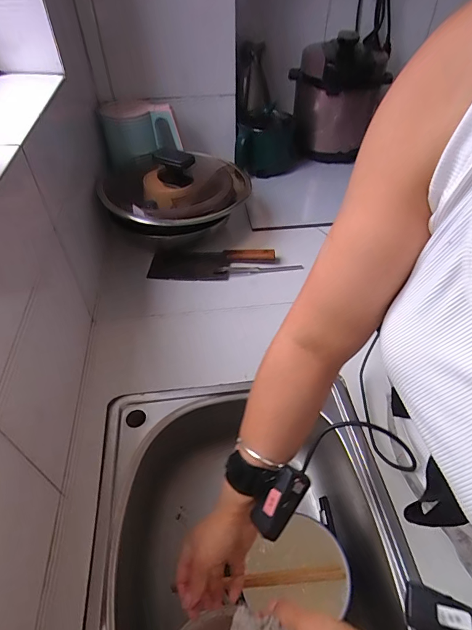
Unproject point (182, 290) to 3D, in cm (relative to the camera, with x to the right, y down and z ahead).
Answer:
(-11.6, -5.3, 80.6)

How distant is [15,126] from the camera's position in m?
0.731

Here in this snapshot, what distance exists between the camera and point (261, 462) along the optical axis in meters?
0.407

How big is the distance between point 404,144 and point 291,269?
601 mm

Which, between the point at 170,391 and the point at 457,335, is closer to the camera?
the point at 457,335

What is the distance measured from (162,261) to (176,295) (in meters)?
0.113

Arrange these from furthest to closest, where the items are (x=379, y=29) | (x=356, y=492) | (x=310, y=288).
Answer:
(x=379, y=29) → (x=356, y=492) → (x=310, y=288)

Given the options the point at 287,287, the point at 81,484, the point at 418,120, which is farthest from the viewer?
the point at 287,287

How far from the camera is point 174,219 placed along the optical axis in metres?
0.762

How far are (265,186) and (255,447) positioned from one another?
0.865 meters

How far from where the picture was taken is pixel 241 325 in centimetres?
78.5

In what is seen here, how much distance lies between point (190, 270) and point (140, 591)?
586 millimetres

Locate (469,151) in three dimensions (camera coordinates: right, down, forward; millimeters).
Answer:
(130, -91, 209)

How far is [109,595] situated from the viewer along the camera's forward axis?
0.453 m

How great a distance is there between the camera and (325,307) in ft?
1.134

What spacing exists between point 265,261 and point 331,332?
1.646 ft

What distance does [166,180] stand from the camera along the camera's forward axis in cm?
86.3

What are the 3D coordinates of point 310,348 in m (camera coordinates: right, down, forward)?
(0.076, 0.034, 0.386)

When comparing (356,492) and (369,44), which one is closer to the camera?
(356,492)

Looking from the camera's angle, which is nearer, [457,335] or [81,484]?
[457,335]

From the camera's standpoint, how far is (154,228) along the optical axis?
30.24 inches

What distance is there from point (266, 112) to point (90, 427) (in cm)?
89.0

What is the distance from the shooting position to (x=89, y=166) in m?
1.076
